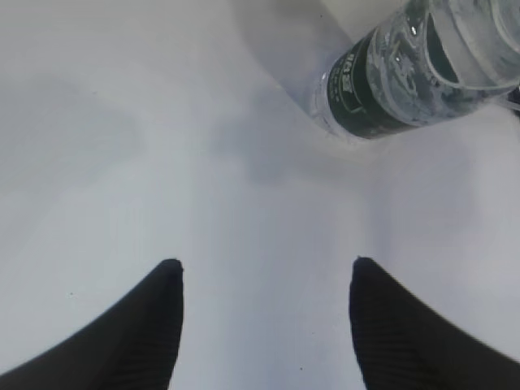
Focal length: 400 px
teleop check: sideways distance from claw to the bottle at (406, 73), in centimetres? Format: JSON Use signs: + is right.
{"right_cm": 6.1}
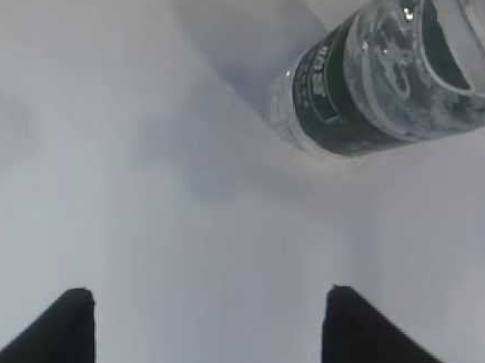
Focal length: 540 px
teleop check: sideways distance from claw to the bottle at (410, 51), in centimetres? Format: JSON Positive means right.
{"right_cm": 6.4}
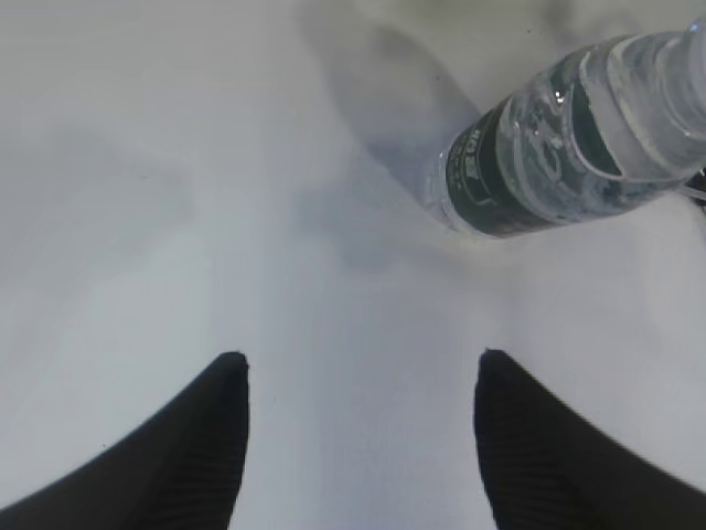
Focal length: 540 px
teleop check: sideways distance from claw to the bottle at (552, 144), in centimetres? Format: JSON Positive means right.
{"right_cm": 6.3}
